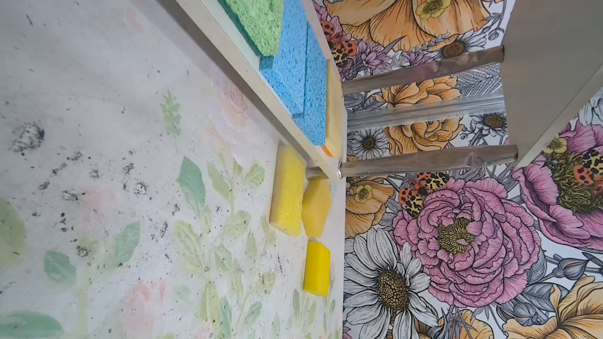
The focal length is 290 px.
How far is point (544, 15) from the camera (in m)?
0.317
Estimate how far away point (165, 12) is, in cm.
24.2
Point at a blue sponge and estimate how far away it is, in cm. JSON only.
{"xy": [311, 121], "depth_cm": 33.8}
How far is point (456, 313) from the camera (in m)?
0.755
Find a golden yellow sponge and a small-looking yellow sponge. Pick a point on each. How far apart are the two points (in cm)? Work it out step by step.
Golden yellow sponge: pixel (331, 147), depth ~ 42.0 cm
Small-looking yellow sponge: pixel (317, 202), depth ~ 53.1 cm
Offset in the image plane ~ 7.6 cm
Depth offset = 53.1 - 42.0 = 11.1 cm
Straight-line distance = sqrt(offset in the image plane**2 + depth offset**2) = sqrt(7.6**2 + 11.1**2) = 13.5 cm
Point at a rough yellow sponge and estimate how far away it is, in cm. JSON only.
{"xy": [317, 264], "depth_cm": 53.0}
